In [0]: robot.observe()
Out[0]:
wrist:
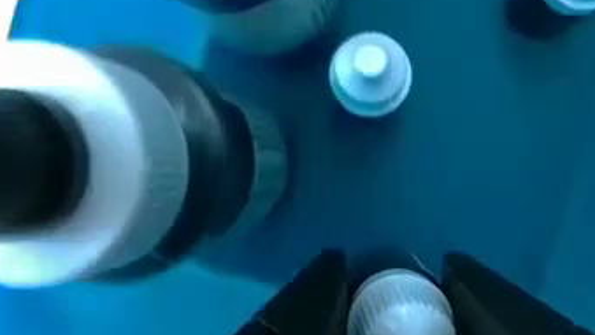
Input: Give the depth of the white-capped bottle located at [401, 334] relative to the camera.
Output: Approx. 86mm
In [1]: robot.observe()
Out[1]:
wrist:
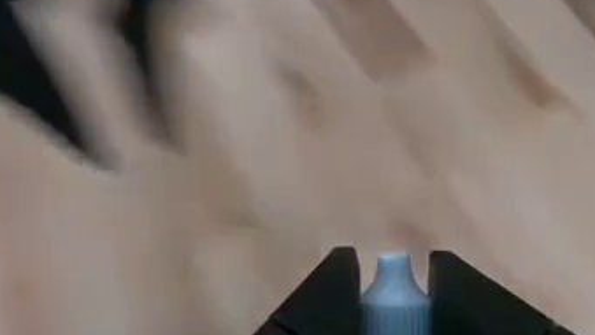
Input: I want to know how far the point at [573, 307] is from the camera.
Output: Approx. 255mm
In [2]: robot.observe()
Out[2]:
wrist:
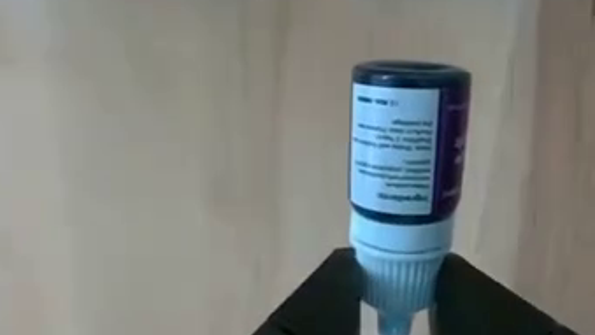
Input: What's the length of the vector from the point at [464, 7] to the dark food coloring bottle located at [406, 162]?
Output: Approx. 90mm
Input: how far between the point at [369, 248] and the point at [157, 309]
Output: Approx. 126mm
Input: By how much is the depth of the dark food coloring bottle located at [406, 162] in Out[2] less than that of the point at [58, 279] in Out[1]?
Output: 247mm
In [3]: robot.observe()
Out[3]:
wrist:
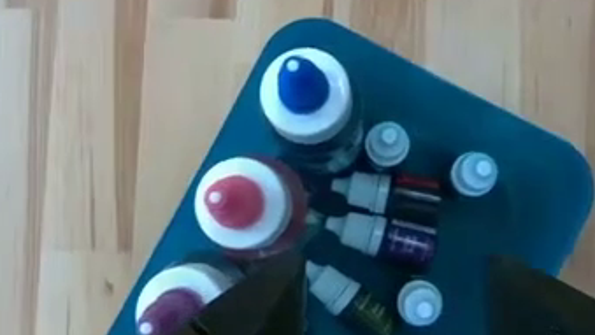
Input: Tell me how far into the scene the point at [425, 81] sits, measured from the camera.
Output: Approx. 200mm
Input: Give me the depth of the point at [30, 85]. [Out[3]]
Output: Approx. 287mm
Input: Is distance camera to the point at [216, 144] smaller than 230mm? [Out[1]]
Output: No
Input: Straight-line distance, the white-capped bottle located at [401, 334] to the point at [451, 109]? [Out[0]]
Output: Approx. 78mm
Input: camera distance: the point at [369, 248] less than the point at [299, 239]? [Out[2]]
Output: Yes
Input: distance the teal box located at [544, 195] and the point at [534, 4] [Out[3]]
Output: Approx. 107mm
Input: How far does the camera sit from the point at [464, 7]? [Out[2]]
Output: Approx. 155mm
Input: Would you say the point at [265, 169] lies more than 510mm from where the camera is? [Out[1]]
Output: No
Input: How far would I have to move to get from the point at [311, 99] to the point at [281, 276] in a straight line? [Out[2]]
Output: Approx. 59mm
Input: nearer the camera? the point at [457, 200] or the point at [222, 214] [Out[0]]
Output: The point at [222, 214]
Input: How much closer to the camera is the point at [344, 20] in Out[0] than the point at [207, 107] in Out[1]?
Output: 209mm
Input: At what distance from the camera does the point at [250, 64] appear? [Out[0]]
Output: Approx. 153mm
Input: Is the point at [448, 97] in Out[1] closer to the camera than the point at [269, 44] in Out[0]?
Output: No
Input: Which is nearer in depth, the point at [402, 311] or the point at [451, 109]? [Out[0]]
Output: The point at [402, 311]
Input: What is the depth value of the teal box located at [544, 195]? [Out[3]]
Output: Approx. 203mm
